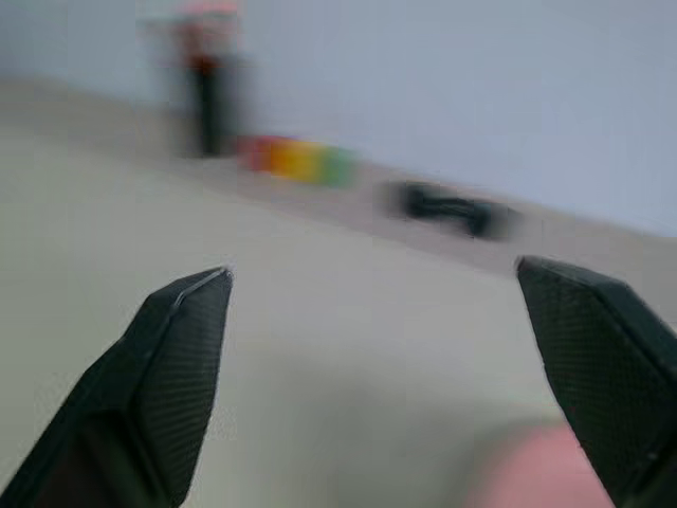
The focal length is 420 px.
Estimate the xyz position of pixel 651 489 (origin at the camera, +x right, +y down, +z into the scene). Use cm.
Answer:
(4.7, 3.5, 6.2)

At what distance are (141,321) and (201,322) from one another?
0.014 metres

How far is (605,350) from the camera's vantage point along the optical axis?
0.223 feet

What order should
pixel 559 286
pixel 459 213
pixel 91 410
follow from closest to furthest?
pixel 91 410
pixel 559 286
pixel 459 213

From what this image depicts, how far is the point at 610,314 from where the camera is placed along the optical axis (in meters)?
0.068

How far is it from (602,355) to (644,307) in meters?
0.010

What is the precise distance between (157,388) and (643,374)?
0.236 feet

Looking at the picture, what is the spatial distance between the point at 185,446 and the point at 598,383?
7.1cm

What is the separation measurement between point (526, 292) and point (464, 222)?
0.416m

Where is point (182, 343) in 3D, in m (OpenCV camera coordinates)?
(-0.026, 0.016, 0.071)

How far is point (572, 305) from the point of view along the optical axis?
0.077 metres

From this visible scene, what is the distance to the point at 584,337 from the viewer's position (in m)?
0.074

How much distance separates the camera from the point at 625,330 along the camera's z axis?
64mm

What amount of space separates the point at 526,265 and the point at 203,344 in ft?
0.239

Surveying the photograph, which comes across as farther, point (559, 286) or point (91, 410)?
point (559, 286)

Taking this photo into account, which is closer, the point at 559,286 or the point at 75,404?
the point at 75,404

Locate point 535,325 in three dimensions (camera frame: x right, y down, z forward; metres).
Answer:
(0.045, 0.016, 0.093)

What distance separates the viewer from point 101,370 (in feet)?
0.202

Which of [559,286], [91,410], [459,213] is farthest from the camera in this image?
[459,213]

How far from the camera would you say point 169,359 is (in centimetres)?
6.7

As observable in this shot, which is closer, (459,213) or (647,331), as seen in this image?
(647,331)

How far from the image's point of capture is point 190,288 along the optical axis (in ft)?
0.259

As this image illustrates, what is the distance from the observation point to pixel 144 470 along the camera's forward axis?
6.2cm
